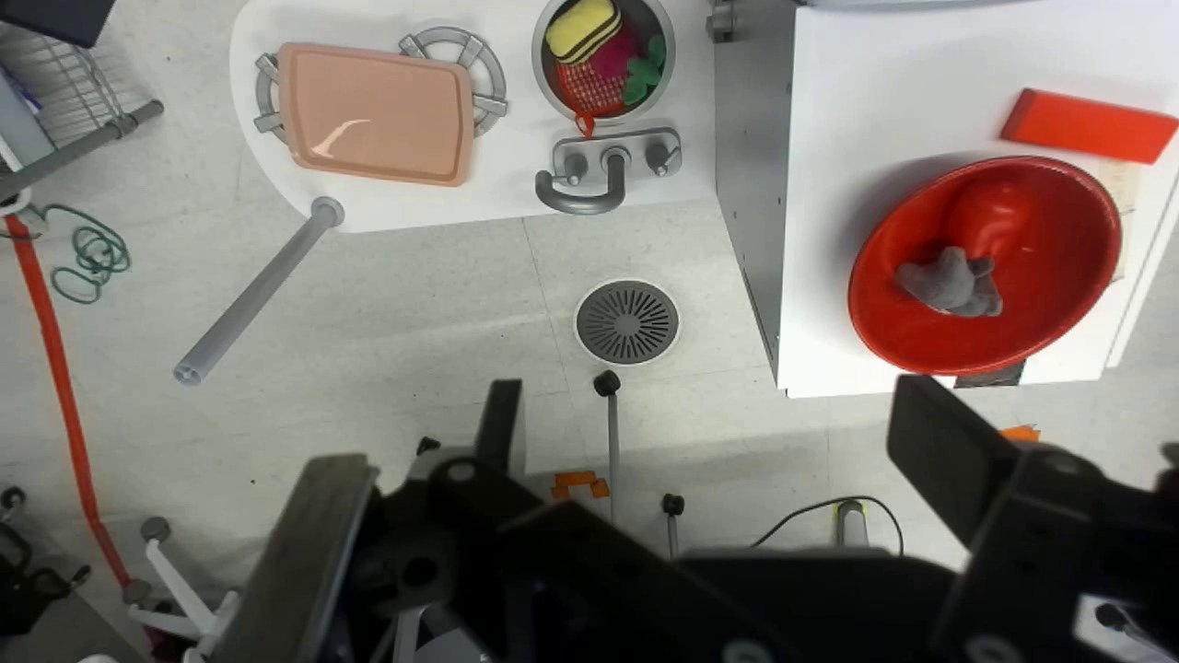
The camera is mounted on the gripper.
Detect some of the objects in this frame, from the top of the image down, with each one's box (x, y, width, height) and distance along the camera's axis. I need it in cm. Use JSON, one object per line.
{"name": "metal wire rack", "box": [0, 28, 163, 172], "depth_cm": 124.8}
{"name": "green toy", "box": [622, 35, 44, 72], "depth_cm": 80.0}
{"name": "red mesh bag", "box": [555, 61, 70, 76], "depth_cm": 82.1}
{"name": "red rectangular block", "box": [1001, 88, 178, 76], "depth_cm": 41.6}
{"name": "red bowl", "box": [848, 157, 273, 219], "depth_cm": 44.3}
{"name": "green cable", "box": [30, 204, 101, 101], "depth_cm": 149.8}
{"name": "gray plush toy", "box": [895, 246, 107, 71], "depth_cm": 45.5}

